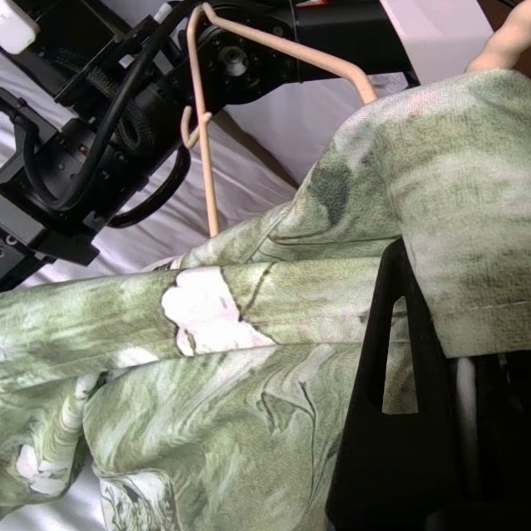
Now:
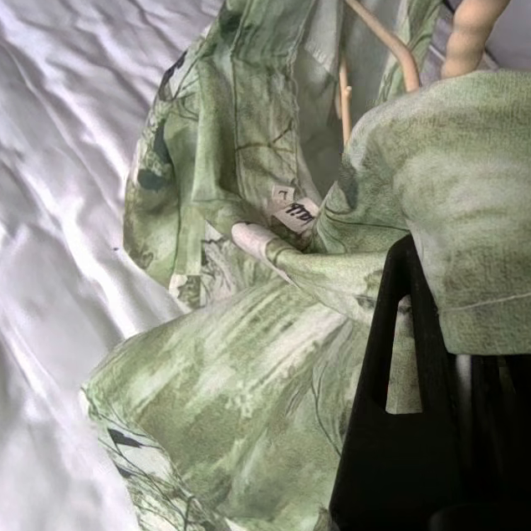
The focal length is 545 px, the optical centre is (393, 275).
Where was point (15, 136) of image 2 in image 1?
out of view
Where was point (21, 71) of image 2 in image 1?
out of view
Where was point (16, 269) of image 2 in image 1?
out of view
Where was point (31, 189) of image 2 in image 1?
out of view
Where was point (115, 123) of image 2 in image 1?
out of view
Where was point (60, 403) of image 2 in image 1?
out of view
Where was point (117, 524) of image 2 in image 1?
out of view
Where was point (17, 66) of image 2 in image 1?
out of view
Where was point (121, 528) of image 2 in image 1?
out of view
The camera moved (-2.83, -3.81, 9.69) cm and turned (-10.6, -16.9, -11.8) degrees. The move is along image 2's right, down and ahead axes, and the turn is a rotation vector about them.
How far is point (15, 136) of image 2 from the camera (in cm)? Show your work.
Match in image 1: out of view, so can't triangulate
Estimated depth ≈ 43.7 cm
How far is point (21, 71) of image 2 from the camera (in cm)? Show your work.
Match in image 1: out of view, so can't triangulate
Estimated depth ≈ 46.7 cm
